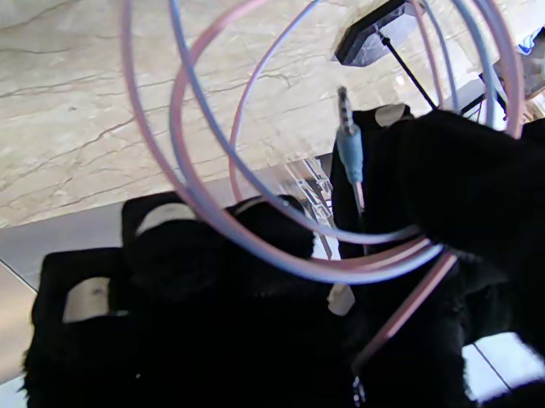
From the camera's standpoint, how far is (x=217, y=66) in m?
0.349

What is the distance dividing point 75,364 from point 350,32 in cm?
39.4

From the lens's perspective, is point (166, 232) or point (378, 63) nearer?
point (166, 232)

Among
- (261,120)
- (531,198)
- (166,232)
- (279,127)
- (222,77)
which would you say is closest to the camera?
(531,198)

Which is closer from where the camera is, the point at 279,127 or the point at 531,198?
the point at 531,198

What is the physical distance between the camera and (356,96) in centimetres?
58.0

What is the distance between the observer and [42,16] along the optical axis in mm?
225

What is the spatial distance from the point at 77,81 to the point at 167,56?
62mm

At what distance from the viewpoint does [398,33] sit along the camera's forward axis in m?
0.432

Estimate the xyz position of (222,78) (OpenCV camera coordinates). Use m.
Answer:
(-0.041, -0.107, 0.368)

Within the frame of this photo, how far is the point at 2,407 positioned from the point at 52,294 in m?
0.389

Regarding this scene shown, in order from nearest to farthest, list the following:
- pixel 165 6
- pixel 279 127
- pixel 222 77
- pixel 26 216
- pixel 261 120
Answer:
pixel 165 6, pixel 222 77, pixel 26 216, pixel 261 120, pixel 279 127

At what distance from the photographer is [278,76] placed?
1.364 feet

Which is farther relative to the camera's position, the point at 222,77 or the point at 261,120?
the point at 261,120

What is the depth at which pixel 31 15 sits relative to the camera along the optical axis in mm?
221

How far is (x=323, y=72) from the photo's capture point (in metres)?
0.459

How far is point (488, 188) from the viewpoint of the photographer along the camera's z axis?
2.77 inches

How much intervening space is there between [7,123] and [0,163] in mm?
48

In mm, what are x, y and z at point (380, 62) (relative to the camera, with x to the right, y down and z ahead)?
(131, -172, 516)

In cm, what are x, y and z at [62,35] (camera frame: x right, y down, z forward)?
(-11.6, -9.4, 24.3)

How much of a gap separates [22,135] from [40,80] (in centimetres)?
5.8

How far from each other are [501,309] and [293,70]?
1.037 ft

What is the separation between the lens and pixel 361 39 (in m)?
0.410
